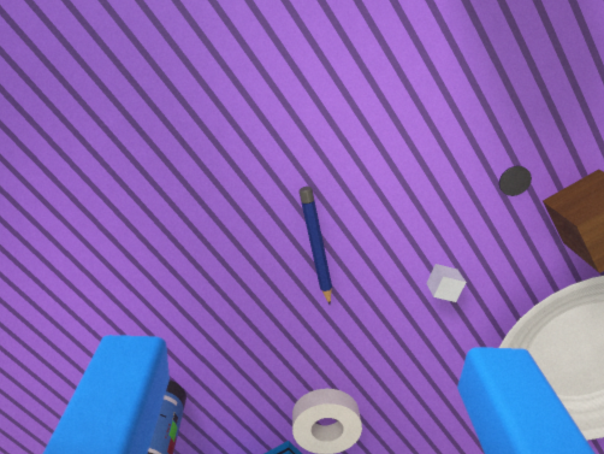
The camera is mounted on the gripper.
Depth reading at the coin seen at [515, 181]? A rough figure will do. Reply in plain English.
I'd say 15 inches.
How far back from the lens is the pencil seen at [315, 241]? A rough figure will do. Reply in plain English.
15 inches or so.
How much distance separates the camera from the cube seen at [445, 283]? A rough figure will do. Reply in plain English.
15 inches from the camera.
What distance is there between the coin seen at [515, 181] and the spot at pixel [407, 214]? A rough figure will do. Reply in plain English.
approx 4 inches
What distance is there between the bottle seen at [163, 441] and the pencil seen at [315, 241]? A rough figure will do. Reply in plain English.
It's about 8 inches.
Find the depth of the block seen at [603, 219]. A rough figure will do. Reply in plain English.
Close to 13 inches.
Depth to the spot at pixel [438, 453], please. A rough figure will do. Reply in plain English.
Roughly 20 inches from the viewpoint.
